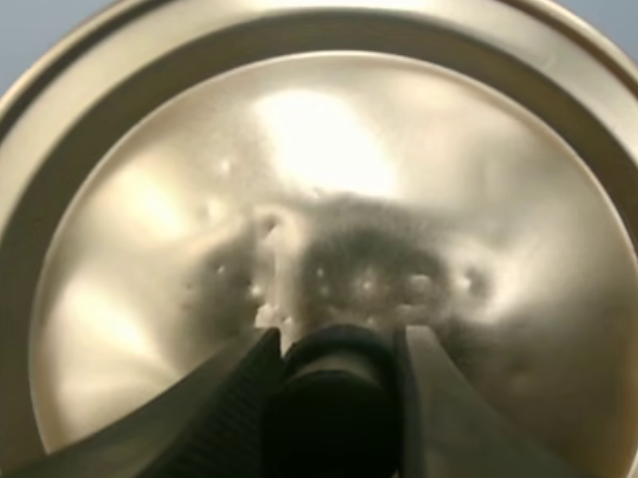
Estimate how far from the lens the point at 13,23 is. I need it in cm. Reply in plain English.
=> The estimated depth of the point at 13,23 from the camera is 26.1 centimeters.
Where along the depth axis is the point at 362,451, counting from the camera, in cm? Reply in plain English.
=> Along the camera's viewing axis, the point at 362,451 is 11.4 centimeters out.
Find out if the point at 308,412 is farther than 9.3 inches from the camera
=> No
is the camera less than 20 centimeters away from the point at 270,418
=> Yes
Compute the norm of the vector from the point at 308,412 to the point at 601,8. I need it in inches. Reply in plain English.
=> The 3D distance between the point at 308,412 and the point at 601,8 comes to 11.1 inches.
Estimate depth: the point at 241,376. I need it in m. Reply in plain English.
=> From the lens, the point at 241,376 is about 0.105 meters away.
